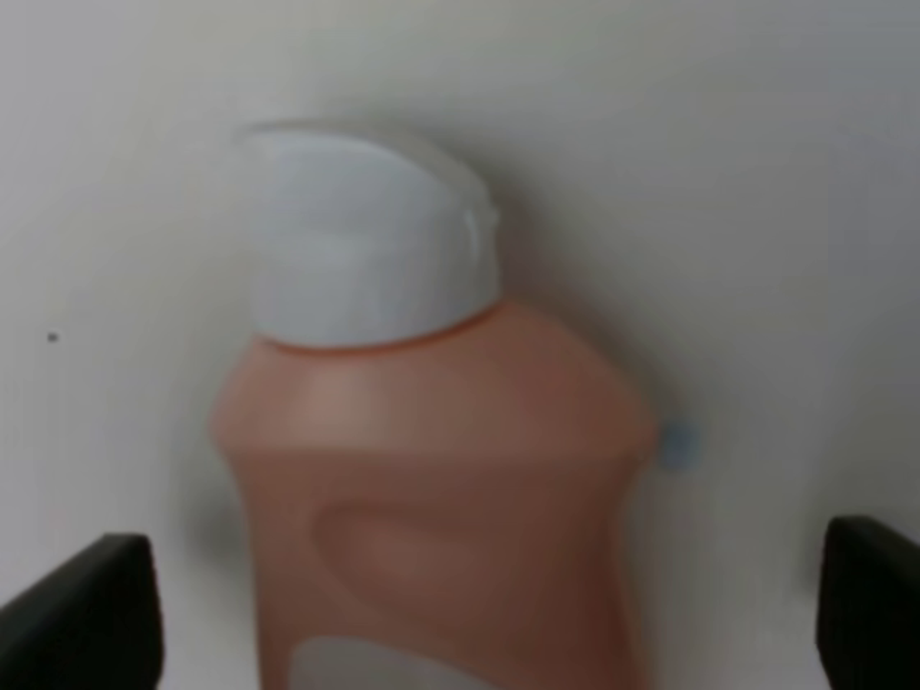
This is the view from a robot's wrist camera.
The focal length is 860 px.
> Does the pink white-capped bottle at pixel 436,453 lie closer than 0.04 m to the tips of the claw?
yes
